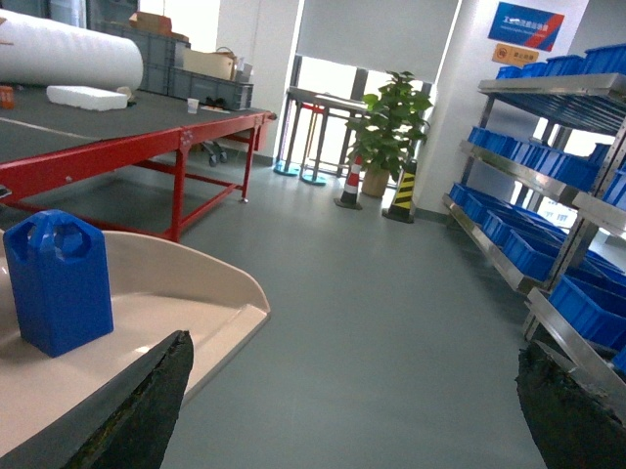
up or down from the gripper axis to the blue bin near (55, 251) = down
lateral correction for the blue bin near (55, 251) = 18.6cm left
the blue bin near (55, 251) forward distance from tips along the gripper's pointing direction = 14.2cm
